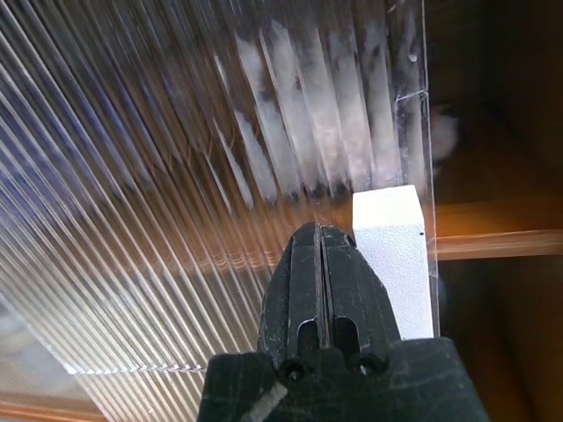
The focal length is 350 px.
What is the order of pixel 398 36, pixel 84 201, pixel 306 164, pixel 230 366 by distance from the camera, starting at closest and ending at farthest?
pixel 230 366
pixel 398 36
pixel 306 164
pixel 84 201

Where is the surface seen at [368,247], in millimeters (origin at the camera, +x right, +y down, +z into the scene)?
(28, 12, 108)

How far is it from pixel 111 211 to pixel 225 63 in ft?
0.317

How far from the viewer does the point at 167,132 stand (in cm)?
14.1

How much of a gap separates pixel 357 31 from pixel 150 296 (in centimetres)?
16.9

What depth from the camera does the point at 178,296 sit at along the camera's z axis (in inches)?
7.50

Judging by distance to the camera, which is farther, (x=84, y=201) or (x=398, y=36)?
(x=84, y=201)

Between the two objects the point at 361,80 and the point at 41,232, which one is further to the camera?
the point at 41,232

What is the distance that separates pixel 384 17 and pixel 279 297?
3.30 inches

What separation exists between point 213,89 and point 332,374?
0.104 metres

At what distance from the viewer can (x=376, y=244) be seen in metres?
0.107

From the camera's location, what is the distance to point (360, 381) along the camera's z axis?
60 millimetres

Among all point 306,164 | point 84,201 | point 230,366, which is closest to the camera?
point 230,366

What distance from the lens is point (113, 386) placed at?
255mm

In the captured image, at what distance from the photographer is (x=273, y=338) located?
0.229 ft

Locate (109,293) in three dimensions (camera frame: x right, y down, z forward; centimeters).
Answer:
(-9.9, 4.9, 20.1)

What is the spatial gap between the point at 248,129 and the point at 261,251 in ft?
0.184

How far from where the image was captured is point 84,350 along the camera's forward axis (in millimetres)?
237

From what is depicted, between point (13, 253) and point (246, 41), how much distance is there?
0.199m

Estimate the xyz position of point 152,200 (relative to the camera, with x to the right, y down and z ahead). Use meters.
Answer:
(-0.059, -0.005, 0.162)

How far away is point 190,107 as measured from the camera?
0.133m

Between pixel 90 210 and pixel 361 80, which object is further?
pixel 90 210

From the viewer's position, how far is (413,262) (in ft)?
0.354
